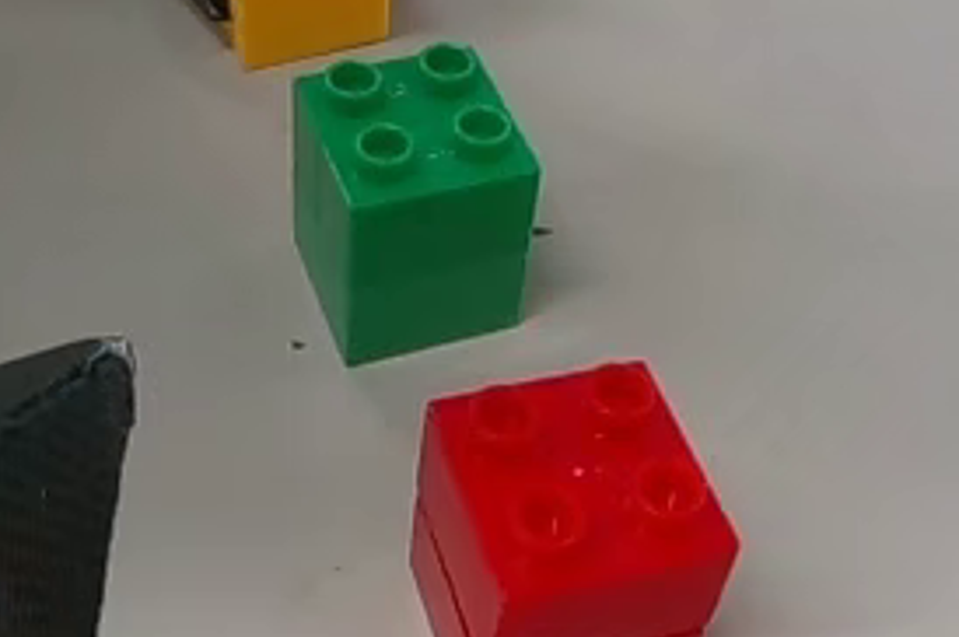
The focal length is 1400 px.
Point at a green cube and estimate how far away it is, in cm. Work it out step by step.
Location: (414, 162)
Opposite edges: (385, 65), (448, 338)
Apparent size = √((448 − 385)² + (338 − 65)²) = 280 px
Physical size ≈ 4.3 cm
Distance = focal length × physical size ÷ apparent size = 1400 × 4.3 ÷ 280 = 21.5 cm
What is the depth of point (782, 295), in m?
0.23
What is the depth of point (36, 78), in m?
0.25
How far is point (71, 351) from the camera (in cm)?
9.6
